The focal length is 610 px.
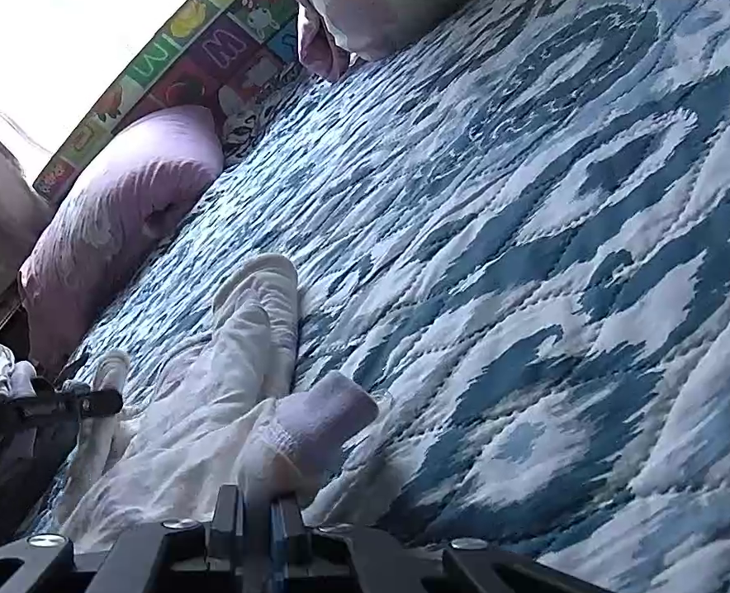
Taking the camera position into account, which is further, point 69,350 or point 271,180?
point 69,350

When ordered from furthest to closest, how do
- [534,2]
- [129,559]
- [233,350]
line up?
[534,2]
[233,350]
[129,559]

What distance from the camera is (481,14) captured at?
0.647 m

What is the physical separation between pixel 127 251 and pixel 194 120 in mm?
486

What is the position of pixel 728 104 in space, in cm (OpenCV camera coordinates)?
(14.5, -7.7, 20.2)

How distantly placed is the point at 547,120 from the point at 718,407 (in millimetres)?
227

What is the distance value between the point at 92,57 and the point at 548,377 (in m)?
1.937

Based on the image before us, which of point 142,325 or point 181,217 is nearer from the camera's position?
point 142,325

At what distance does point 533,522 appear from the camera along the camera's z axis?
0.146m

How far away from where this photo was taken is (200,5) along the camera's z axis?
160.5cm

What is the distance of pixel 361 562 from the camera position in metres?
0.082

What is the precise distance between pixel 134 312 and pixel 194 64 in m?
1.042

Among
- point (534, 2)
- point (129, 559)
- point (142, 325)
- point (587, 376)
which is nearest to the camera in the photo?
point (129, 559)

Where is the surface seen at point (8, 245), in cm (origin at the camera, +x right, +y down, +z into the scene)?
(-119.9, -19.7, 183.8)

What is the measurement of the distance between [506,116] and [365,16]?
601 mm

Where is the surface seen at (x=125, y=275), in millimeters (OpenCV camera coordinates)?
(-560, -56, 1367)

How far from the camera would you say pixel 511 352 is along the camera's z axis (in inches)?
7.97

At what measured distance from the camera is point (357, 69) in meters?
1.091

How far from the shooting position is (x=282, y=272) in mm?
405

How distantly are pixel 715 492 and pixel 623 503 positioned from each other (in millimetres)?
25

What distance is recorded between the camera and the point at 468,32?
62.7cm

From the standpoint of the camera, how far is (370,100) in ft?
2.460

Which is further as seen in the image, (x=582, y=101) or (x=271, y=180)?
(x=271, y=180)
